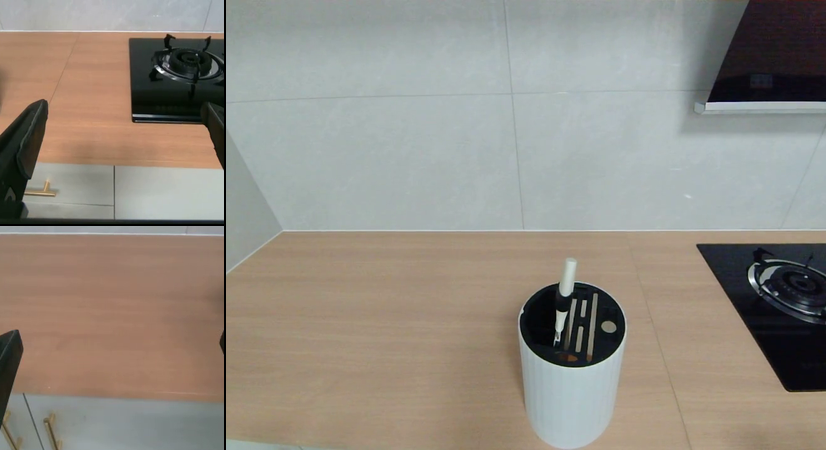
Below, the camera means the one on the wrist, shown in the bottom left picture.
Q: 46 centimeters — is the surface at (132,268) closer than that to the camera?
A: nope
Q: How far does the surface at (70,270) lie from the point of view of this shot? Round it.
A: Depth: 64 centimeters.
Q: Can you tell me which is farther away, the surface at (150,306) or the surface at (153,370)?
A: The surface at (150,306) sits farther back.
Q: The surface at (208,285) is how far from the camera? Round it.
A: Roughly 60 centimeters from the viewpoint.
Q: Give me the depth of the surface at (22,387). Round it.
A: The camera is 37 centimeters from the surface at (22,387).
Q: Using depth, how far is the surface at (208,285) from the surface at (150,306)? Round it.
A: Roughly 16 centimeters in a straight line.
